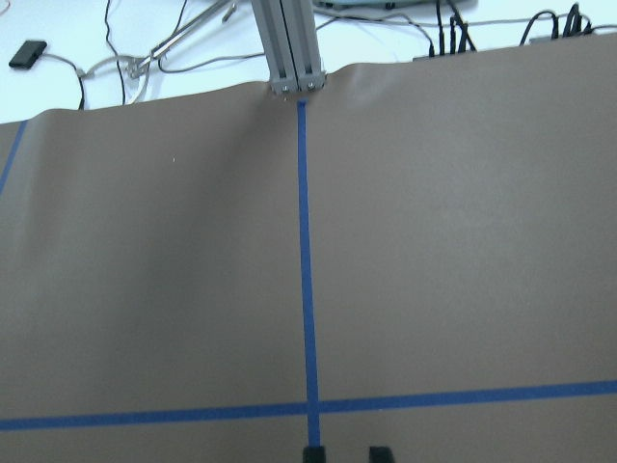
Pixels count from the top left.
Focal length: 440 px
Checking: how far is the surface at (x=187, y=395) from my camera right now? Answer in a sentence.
The surface at (x=187, y=395) lies at roughly 41.2 centimeters from the camera.
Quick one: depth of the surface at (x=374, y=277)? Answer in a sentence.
In this image, the depth of the surface at (x=374, y=277) is roughly 44.4 centimeters.
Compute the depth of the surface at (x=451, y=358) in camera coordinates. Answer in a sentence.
The surface at (x=451, y=358) lies at roughly 39.2 centimeters from the camera.
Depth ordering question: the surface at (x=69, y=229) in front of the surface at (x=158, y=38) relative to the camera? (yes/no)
yes
